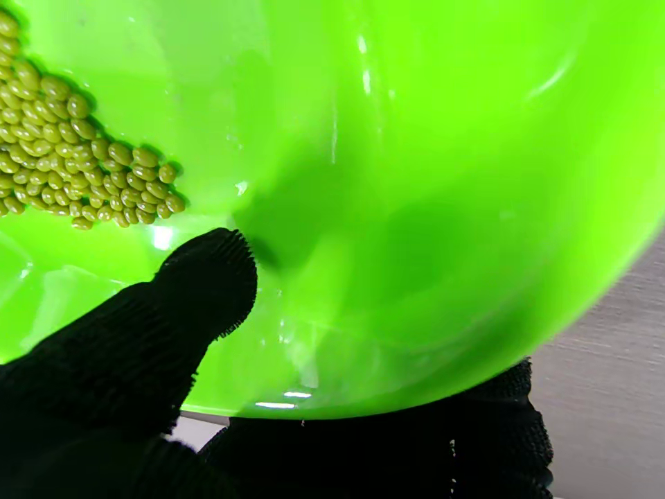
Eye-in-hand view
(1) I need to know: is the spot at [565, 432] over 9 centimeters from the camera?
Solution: Yes.
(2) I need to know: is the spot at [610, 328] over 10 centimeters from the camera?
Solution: Yes.
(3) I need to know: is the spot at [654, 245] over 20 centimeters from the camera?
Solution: No.
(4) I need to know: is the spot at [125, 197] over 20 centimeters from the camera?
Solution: No.
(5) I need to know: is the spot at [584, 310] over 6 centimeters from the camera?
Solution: Yes.
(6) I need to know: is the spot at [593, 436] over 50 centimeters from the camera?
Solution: No.
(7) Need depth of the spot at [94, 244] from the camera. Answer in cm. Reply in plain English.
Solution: The range from the camera to the spot at [94, 244] is 11.8 centimeters.
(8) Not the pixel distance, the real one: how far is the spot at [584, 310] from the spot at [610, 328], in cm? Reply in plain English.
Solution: From the spot at [584, 310] to the spot at [610, 328] it is 1.6 centimeters.
